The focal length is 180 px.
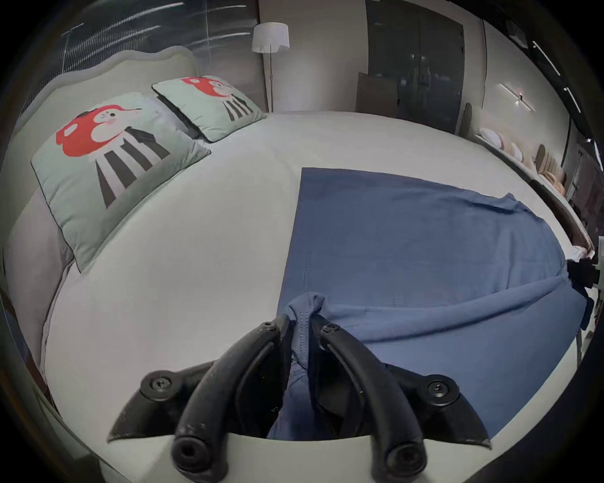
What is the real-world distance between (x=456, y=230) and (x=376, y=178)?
0.132 m

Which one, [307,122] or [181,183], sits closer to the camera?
[181,183]

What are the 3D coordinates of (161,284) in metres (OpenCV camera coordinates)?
(-0.142, 0.044, 0.141)

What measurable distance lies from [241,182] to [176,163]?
0.676 feet

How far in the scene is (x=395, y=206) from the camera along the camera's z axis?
7.65 inches

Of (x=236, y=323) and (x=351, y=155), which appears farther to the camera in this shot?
(x=351, y=155)

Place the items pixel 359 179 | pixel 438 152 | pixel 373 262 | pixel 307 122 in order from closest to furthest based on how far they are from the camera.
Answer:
pixel 373 262, pixel 359 179, pixel 438 152, pixel 307 122

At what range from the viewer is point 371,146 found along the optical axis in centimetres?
36.9

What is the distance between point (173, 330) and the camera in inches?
4.36

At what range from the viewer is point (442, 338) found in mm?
96

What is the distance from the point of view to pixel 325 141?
15.51 inches

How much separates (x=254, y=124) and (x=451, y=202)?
0.774 meters

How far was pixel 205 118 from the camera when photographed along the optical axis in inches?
18.55

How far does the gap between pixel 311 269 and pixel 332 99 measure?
8.435 ft

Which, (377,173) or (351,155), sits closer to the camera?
(377,173)

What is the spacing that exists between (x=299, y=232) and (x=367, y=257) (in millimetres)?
69

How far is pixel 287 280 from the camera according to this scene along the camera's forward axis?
0.465ft

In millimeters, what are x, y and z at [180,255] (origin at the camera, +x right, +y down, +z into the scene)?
(-133, 16, 166)

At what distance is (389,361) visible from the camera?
9.3cm

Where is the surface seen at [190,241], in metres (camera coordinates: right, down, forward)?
(-0.128, 0.000, 0.180)

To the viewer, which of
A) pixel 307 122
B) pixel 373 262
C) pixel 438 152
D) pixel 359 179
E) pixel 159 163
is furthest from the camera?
pixel 307 122

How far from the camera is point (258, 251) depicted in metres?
0.165

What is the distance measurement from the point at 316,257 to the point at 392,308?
0.247ft
